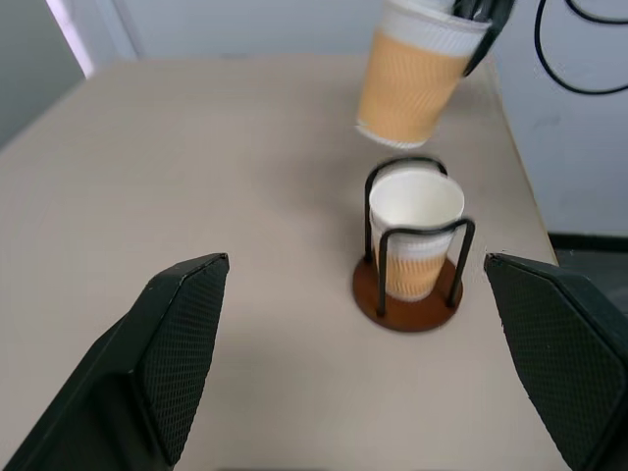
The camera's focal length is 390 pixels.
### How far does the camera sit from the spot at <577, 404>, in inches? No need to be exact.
Roughly 3 in.

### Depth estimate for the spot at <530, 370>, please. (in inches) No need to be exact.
Roughly 3 in.

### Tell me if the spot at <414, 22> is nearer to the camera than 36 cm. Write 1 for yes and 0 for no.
1

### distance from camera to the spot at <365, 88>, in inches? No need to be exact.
Roughly 12 in.

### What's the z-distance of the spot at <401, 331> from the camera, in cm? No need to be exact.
Roughly 33 cm.

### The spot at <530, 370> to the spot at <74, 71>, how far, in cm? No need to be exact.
Roughly 107 cm.

